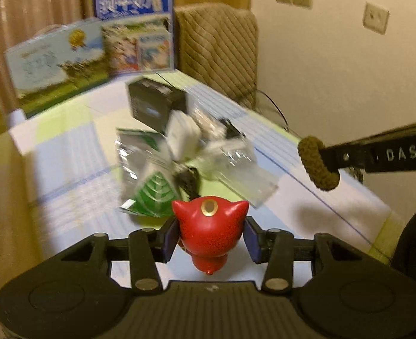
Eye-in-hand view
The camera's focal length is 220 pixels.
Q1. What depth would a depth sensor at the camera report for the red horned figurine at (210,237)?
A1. The z-distance from the camera to the red horned figurine at (210,237) is 12.5 cm.

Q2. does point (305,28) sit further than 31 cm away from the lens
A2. Yes

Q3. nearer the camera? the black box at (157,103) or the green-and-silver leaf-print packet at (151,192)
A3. Of the black box at (157,103) and the green-and-silver leaf-print packet at (151,192), nearest the camera position is the green-and-silver leaf-print packet.

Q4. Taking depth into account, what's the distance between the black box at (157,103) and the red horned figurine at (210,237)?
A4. From the black box at (157,103) to the red horned figurine at (210,237) it is 27.0 cm.

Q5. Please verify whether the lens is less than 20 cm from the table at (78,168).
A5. No

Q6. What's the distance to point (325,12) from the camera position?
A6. The z-distance from the camera to point (325,12) is 55.2 cm.

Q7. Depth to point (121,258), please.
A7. The distance between the camera and point (121,258) comes out to 9.5 cm.

